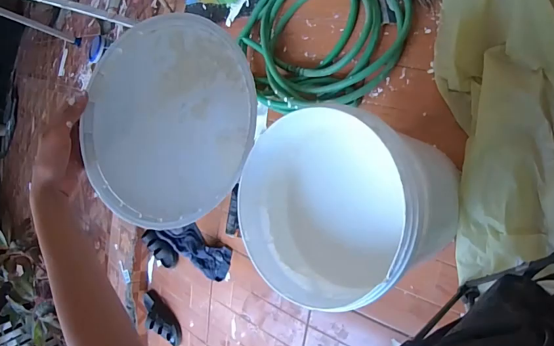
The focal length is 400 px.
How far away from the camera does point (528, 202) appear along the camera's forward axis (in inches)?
26.75

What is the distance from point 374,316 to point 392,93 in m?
0.538

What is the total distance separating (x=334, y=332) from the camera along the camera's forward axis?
984 millimetres

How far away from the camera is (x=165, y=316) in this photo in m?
1.435

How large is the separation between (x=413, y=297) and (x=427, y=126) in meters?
0.394

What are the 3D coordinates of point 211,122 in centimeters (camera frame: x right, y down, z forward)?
(-10.2, -7.8, 61.3)

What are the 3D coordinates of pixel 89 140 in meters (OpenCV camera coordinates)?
(-0.239, -0.045, 0.466)

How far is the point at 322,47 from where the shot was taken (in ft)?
3.430

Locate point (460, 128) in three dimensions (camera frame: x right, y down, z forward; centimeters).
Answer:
(38.6, -10.1, 79.3)

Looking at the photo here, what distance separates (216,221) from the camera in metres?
1.291

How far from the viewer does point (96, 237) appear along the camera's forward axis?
172.2cm

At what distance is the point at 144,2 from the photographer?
5.282ft

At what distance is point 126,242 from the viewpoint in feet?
5.022

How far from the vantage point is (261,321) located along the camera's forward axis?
3.783 ft
